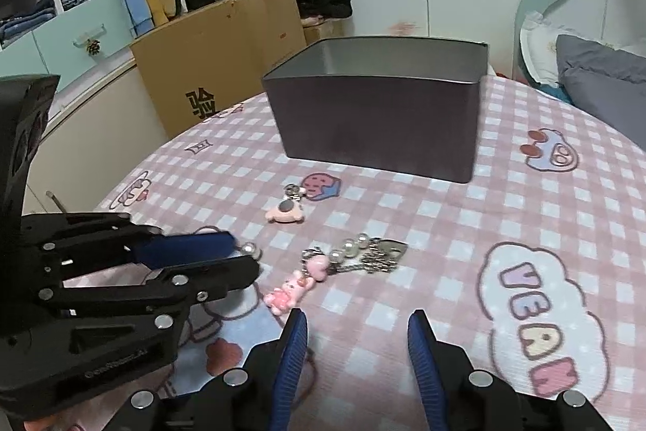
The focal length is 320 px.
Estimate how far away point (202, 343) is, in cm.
14.1
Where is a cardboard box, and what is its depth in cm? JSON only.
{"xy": [204, 61], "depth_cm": 68.7}
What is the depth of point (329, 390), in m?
0.121
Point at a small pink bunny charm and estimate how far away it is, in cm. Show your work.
Location: (285, 297)
Endpoints: (270, 309), (310, 276)
Span in pixels = √((310 − 270)² + (309 − 276)²) = 52 px
Actual span ≈ 2.6 cm
Distance = focal length × actual span ÷ span in pixels = 320 × 2.6 ÷ 52 = 16.0 cm
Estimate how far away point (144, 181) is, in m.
0.256
